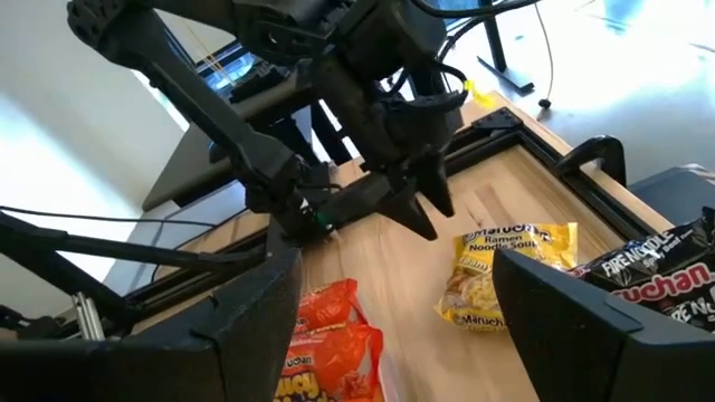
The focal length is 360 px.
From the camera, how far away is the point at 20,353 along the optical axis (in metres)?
0.035

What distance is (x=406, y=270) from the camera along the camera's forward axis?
460mm

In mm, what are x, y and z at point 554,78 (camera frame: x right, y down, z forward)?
(1163, -748, 2197)

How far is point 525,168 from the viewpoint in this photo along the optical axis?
0.496m

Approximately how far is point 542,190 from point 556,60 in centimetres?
231.3

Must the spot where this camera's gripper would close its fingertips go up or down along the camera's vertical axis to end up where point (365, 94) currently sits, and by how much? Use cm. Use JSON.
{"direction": "up", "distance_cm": 11.7}

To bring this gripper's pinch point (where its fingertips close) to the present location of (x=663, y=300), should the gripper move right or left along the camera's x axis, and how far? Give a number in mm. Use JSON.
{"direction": "right", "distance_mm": 170}

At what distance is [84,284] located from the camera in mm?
581

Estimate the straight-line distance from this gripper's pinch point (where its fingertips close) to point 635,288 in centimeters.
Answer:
20.2

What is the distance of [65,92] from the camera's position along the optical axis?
2944 millimetres

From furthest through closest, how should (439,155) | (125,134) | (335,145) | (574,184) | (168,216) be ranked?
(125,134) > (335,145) > (168,216) > (574,184) > (439,155)

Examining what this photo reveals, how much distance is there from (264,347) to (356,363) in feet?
0.748

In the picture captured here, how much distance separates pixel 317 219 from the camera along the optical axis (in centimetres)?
57.8

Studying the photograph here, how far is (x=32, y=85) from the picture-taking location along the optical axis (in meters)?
2.852

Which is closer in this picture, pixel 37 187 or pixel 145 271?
pixel 145 271

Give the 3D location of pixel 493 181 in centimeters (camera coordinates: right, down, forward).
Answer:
(18.1, -2.7, 50.7)

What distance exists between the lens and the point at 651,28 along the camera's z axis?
2123 mm

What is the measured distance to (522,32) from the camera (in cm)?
279.7

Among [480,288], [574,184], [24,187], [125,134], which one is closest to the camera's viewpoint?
[480,288]

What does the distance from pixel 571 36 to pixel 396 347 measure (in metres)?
2.812

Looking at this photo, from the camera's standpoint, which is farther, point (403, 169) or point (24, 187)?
point (24, 187)

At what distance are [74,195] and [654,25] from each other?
4.333 m

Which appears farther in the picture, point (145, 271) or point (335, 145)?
point (335, 145)

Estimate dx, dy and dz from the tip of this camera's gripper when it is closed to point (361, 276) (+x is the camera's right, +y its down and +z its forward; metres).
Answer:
(-0.015, 0.083, 0.380)

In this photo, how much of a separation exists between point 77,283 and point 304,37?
22.06 inches

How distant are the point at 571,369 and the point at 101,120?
12.817 feet

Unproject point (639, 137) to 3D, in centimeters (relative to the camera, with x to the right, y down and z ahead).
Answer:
(121.7, -27.9, 158.4)
